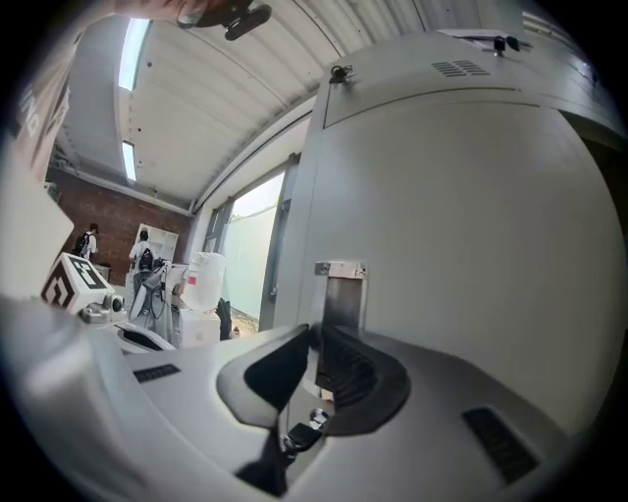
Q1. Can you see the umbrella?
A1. no

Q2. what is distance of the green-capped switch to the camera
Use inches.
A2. no green-capped switch visible

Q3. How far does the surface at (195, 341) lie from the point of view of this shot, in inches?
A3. 30.4 inches

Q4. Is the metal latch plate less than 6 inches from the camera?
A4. yes

